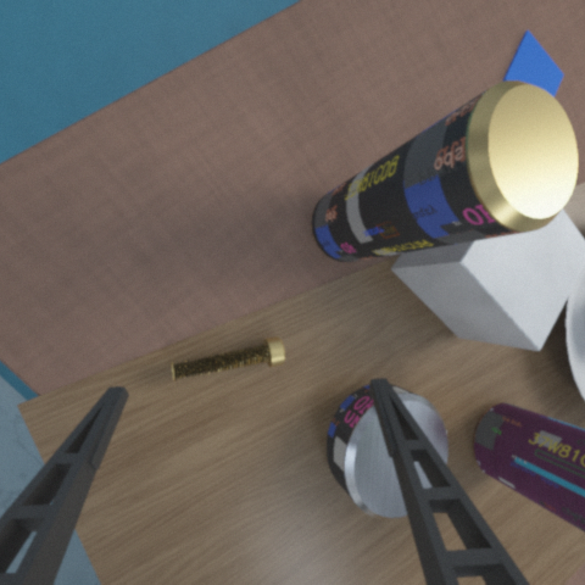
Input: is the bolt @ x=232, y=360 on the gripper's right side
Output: no
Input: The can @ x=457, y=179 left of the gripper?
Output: no
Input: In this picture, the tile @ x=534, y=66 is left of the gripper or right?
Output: right
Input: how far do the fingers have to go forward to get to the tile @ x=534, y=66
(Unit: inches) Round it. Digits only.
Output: 12
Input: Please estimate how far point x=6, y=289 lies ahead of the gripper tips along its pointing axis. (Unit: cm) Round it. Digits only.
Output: 7
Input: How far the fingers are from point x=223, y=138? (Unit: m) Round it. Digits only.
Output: 0.17
